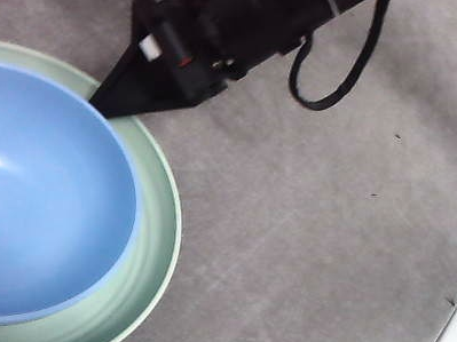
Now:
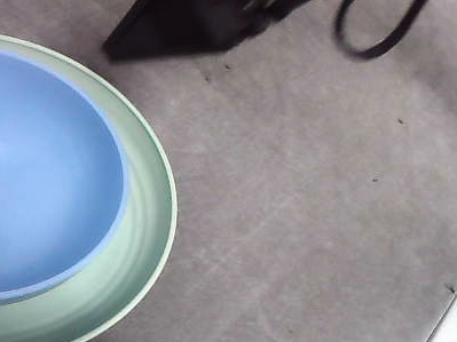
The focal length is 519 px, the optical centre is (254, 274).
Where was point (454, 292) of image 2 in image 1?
[454, 305]
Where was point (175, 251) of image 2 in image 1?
[177, 268]
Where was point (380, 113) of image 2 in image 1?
[378, 129]
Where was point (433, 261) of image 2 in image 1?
[433, 274]
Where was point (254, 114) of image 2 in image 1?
[253, 132]
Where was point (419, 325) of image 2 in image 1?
[420, 338]
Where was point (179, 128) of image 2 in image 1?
[179, 147]
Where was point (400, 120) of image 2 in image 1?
[397, 135]
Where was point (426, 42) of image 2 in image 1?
[422, 58]
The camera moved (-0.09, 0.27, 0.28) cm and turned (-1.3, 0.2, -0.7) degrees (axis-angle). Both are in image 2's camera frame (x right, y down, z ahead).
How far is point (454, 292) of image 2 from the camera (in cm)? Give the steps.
Match in image 1: (454, 305)
Lens distortion: small
Without the rotation = (454, 305) rotated by (1.3, -0.2, 0.7) degrees = (451, 296)
Disparity in y = 296 - 292 = 4 px, too small to triangulate
Depth ≈ 41.3 cm
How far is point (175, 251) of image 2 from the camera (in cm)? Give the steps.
Match in image 1: (177, 268)
Lens distortion: small
Without the rotation = (177, 268) rotated by (1.3, -0.2, 0.7) degrees = (175, 255)
Disparity in y = 255 - 251 = 4 px, too small to triangulate
Depth ≈ 33.0 cm
